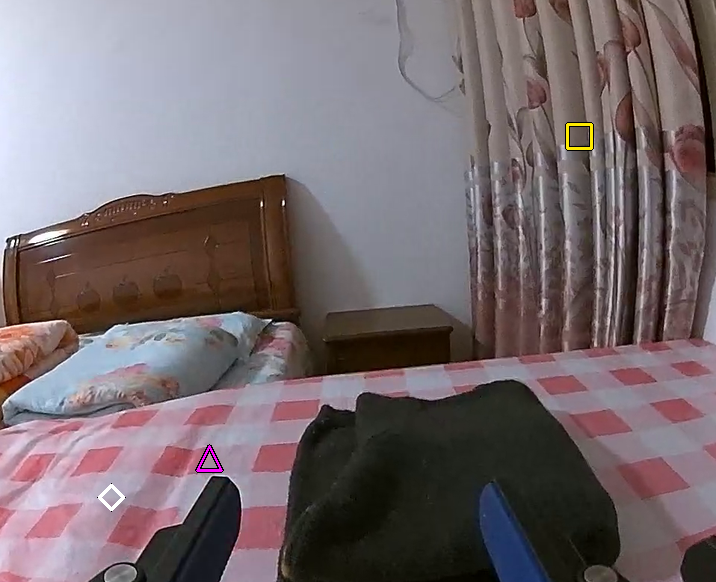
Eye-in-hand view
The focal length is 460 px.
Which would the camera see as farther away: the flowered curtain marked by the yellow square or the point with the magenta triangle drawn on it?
flowered curtain marked by the yellow square
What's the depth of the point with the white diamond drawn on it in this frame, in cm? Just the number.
35.7
